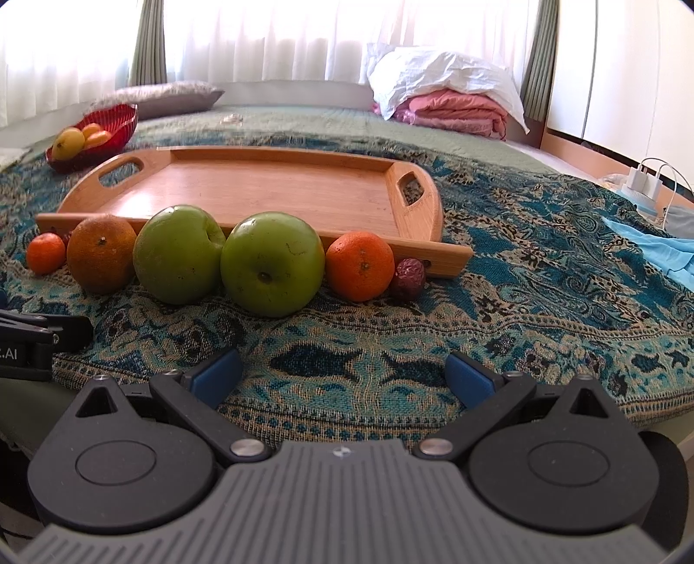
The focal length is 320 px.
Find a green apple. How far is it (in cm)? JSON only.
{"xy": [273, 255], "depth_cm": 15.4}
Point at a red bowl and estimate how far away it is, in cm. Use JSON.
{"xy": [119, 120], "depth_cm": 53.1}
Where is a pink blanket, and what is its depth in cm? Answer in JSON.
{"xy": [476, 114], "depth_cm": 123.4}
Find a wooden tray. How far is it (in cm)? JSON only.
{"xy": [338, 192], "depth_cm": 32.8}
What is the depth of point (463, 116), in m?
1.234
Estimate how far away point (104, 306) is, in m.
0.156
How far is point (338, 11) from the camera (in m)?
1.282
